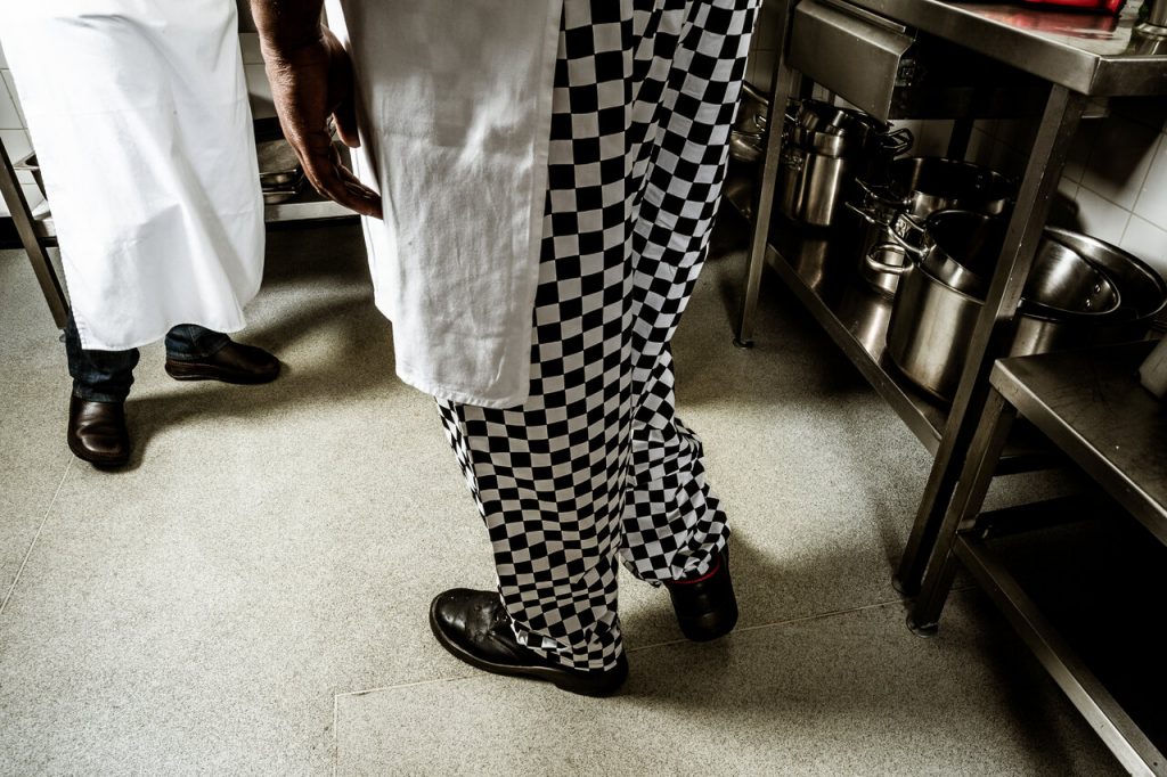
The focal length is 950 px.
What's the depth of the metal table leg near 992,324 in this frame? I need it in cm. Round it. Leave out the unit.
123
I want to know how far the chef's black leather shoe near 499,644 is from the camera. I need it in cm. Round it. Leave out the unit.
131
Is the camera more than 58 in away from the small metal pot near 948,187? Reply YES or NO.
YES
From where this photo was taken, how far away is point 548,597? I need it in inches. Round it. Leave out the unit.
46
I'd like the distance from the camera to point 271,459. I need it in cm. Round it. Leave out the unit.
170
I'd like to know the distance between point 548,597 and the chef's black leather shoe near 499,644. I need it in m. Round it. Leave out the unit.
0.18
